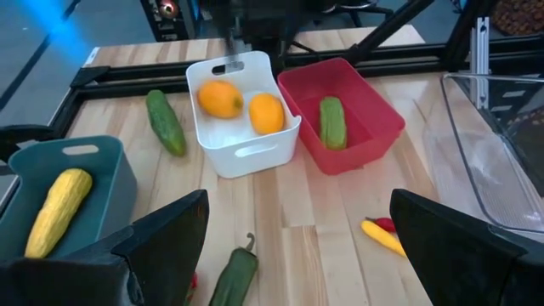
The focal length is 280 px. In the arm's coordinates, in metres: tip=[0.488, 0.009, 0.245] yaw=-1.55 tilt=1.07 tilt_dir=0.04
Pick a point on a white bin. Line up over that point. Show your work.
White bin: pixel (242, 119)
Going straight down, the gripper lands: below the image
Error right in the image ≈ -0.076 m
Error up in the image ≈ 0.304 m
Image right, in the arm's axes = (cos(yaw), sin(yaw)) = (cos(-1.55), sin(-1.55)) = (0.021, -1.000)
Image up, in the arm's axes = (-sin(yaw), cos(yaw)) = (1.000, 0.021)
Move = error right · image right + error up · image up = -0.076 · (0.021, -1.000) + 0.304 · (1.000, 0.021) = (0.302, 0.082) m
New position = tip + move = (0.488, 0.009) + (0.302, 0.082) = (0.790, 0.091) m
Length of the move = √(0.302² + 0.082²) = 0.313 m
Lined up to begin with (within 0.02 m)? 0.313 ≥ 0.02, so no
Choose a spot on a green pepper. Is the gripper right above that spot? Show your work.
Green pepper: pixel (233, 276)
Going straight down, the gripper lands: below the image
Error right in the image ≈ -0.063 m
Error up in the image ≈ 0.039 m
Image right, in the arm's axes = (cos(yaw), sin(yaw)) = (cos(-1.55), sin(-1.55)) = (0.021, -1.000)
Image up, in the arm's axes = (-sin(yaw), cos(yaw)) = (1.000, 0.021)
Move = error right · image right + error up · image up = -0.063 · (0.021, -1.000) + 0.039 · (1.000, 0.021) = (0.038, 0.064) m
New position = tip + move = (0.488, 0.009) + (0.038, 0.064) = (0.526, 0.073) m
Length of the move = √(0.038² + 0.064²) = 0.074 m
Lined up (within 0.02 m)? 0.074 ≥ 0.02, so no
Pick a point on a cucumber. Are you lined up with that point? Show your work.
Cucumber: pixel (164, 121)
Going straight down, the gripper lands: below the image
Error right in the image ≈ -0.195 m
Error up in the image ≈ 0.271 m
Image right, in the arm's axes = (cos(yaw), sin(yaw)) = (cos(-1.55), sin(-1.55)) = (0.021, -1.000)
Image up, in the arm's axes = (-sin(yaw), cos(yaw)) = (1.000, 0.021)
Move = error right · image right + error up · image up = -0.195 · (0.021, -1.000) + 0.271 · (1.000, 0.021) = (0.267, 0.201) m
New position = tip + move = (0.488, 0.009) + (0.267, 0.201) = (0.755, 0.210) m
Length of the move = √(0.267² + 0.201²) = 0.334 m
Lined up (within 0.02 m)? 0.334 ≥ 0.02, so no
